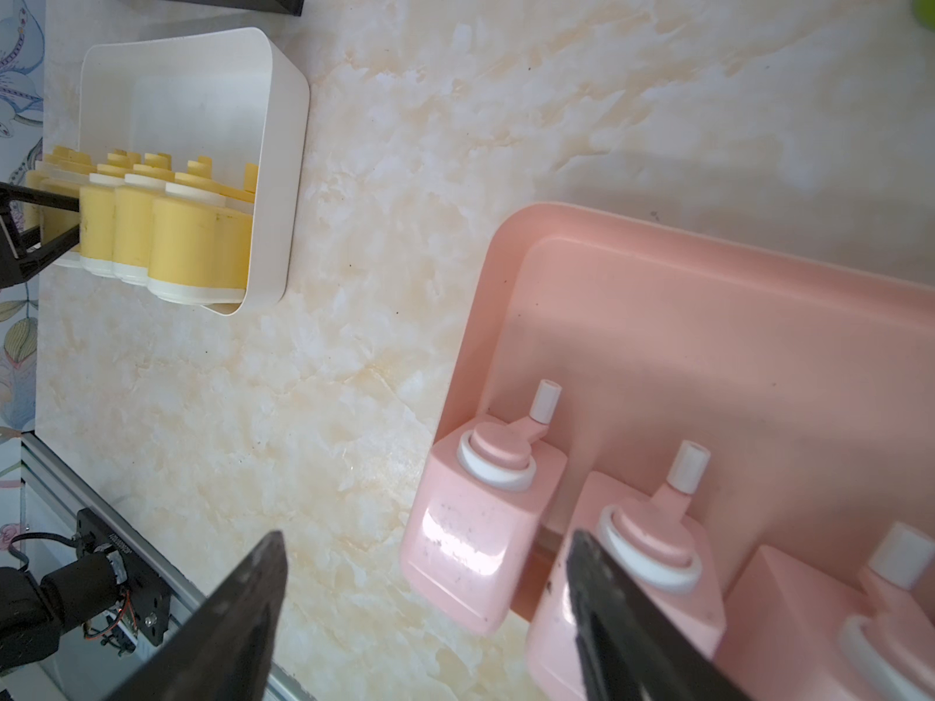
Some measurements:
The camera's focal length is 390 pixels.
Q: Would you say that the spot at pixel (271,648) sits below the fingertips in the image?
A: yep
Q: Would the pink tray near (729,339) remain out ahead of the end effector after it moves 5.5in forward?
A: nope
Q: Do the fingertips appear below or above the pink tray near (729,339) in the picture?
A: below
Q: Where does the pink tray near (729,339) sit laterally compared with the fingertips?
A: right: 5.4in
